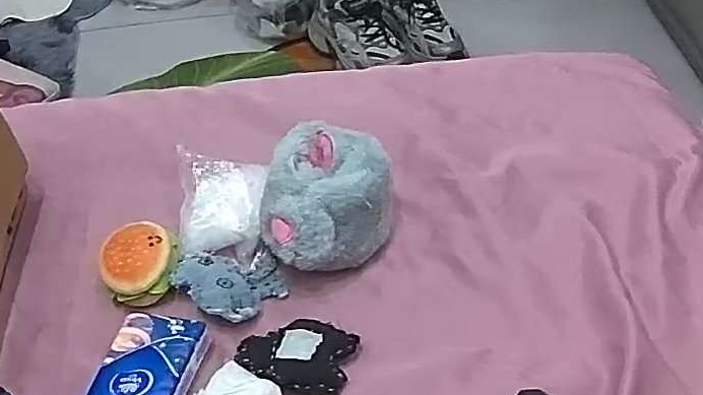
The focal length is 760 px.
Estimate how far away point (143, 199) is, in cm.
53.8
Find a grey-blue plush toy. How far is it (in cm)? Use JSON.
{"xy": [329, 189], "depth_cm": 44.0}
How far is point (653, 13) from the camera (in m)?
1.443
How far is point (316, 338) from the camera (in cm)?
41.7
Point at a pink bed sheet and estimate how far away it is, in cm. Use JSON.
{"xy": [578, 249], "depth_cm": 44.5}
